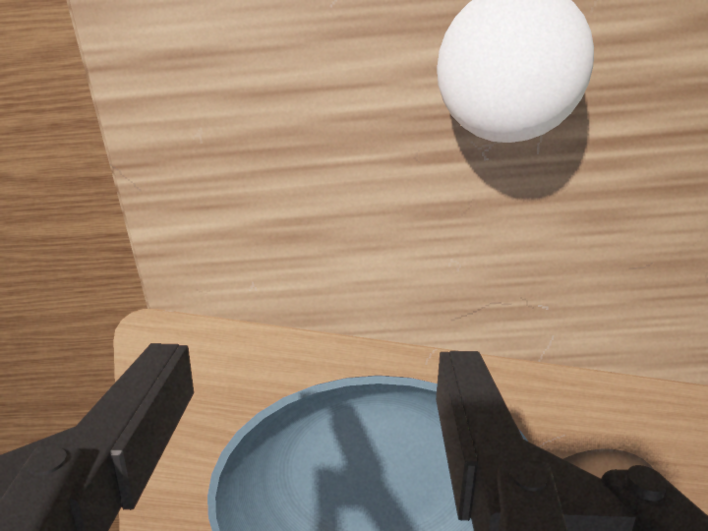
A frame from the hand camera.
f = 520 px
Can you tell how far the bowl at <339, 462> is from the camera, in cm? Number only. 21.5
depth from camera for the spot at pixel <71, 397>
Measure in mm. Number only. 1255
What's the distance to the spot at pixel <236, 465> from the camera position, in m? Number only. 0.196
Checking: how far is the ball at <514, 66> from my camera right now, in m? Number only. 0.123
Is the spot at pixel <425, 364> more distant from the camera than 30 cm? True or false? False.
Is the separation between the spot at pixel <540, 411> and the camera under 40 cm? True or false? True.
